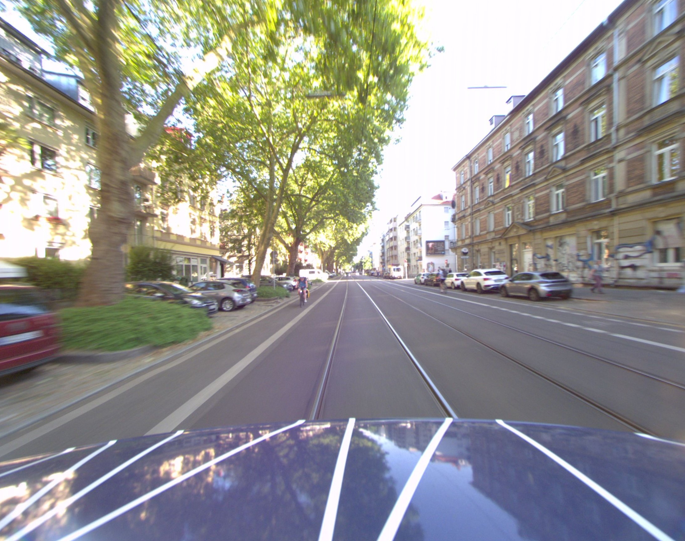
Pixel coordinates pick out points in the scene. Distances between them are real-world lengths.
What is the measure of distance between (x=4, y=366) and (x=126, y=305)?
3.45 m

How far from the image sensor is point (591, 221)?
17.1 m

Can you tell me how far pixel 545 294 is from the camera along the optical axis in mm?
12789

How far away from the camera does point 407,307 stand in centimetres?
1297

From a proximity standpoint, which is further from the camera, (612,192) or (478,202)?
(478,202)

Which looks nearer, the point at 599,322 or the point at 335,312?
the point at 599,322

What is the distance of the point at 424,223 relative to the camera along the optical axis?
2176 inches

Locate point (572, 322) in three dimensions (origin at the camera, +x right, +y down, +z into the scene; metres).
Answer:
(7.07, 1.62, 8.52)

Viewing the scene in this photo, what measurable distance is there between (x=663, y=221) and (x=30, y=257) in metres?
32.1

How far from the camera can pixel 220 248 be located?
129 feet

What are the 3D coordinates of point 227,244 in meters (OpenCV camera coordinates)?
(-18.42, -4.14, 47.03)

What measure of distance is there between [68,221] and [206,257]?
17.1 meters

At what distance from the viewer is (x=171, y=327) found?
301 inches

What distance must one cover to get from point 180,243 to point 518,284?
29.8m

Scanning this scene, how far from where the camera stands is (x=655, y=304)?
10432 millimetres

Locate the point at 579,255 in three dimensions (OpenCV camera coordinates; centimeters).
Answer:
(1546, -94, 1813)

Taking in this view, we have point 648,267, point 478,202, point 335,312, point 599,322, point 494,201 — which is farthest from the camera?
point 478,202

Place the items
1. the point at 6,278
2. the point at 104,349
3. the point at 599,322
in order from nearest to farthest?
the point at 6,278, the point at 104,349, the point at 599,322

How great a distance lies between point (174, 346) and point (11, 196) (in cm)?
1604

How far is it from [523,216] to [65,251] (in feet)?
108

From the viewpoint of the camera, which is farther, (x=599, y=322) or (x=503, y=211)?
(x=503, y=211)

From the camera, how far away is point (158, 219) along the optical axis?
26571 millimetres

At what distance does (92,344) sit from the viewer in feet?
20.2
